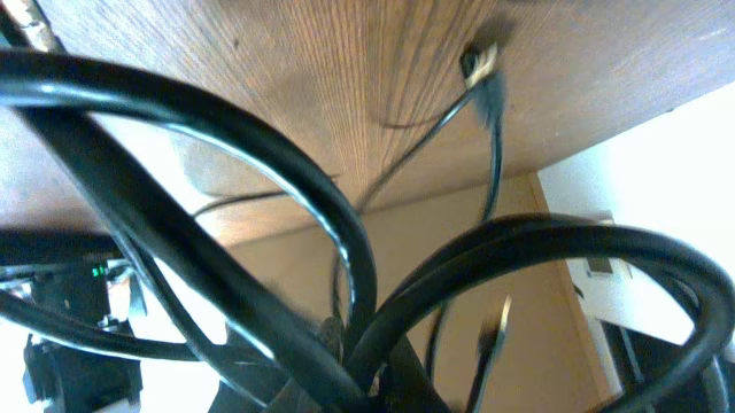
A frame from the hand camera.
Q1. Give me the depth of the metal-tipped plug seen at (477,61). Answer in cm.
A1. 19.8cm

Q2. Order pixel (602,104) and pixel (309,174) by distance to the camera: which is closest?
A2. Pixel (309,174)

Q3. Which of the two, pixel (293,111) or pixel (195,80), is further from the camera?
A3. Pixel (293,111)

